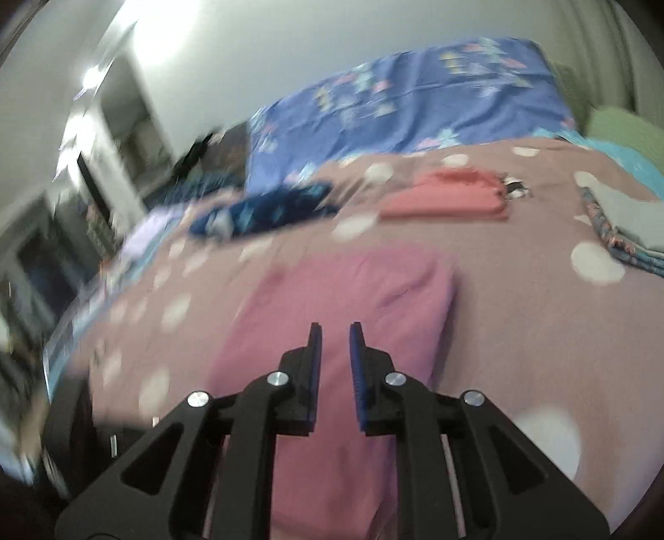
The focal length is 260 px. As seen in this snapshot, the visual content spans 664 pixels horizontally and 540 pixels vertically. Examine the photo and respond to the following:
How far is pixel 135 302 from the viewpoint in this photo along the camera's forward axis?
0.534 m

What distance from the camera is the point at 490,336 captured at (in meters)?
0.159

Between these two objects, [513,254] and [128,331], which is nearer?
[513,254]

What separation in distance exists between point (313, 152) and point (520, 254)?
1012mm

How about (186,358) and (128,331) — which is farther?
(128,331)

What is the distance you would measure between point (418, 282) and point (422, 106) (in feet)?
2.945

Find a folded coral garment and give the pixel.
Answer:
(450, 193)

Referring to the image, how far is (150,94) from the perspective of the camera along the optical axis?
132.2 cm

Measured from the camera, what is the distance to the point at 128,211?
245.2 cm

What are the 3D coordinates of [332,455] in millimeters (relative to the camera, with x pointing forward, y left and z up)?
(135, 0, -120)

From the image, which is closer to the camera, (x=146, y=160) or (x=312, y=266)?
(x=312, y=266)

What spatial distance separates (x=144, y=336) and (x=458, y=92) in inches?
47.23

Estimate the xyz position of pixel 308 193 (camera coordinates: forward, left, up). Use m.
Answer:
(0.529, 0.050, 0.163)

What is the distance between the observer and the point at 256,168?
1133 millimetres

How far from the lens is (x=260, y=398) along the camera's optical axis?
0.226 feet

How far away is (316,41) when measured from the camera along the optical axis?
88.2 centimetres

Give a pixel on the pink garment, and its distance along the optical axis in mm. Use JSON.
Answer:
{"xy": [341, 300], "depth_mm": 248}

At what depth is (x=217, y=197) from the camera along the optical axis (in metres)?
0.933

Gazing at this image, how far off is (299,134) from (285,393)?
1.186m
